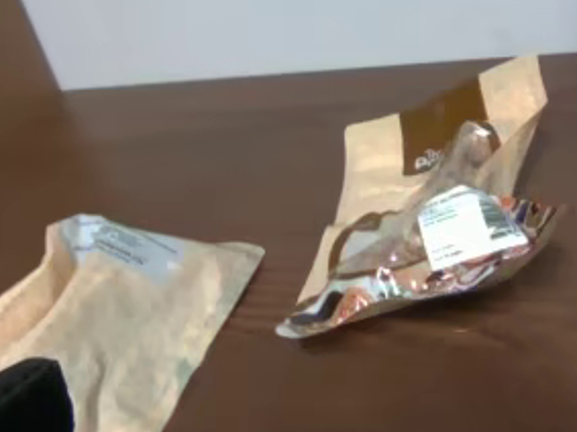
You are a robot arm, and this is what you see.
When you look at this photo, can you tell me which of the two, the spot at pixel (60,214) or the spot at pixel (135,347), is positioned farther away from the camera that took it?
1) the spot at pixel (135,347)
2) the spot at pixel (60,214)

2)

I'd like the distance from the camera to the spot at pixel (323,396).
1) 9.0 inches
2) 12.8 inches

2)

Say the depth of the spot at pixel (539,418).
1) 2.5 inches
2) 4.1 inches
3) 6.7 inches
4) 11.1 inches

4)

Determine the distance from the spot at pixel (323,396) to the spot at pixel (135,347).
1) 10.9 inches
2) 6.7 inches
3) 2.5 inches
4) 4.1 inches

4)

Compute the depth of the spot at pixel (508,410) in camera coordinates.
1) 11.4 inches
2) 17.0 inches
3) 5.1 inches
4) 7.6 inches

1)

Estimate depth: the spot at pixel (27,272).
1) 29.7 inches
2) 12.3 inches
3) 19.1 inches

3)

